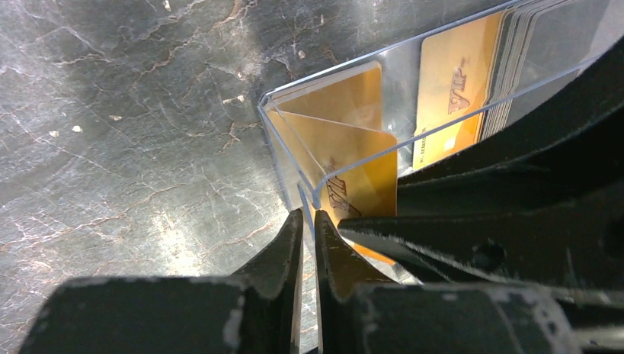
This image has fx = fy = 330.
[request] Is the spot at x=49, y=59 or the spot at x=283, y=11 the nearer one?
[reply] The spot at x=49, y=59.
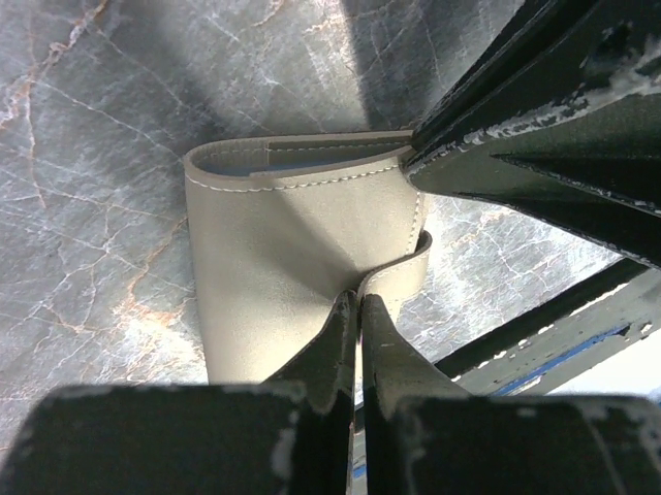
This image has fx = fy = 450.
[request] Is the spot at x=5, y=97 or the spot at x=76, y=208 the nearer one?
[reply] The spot at x=5, y=97.
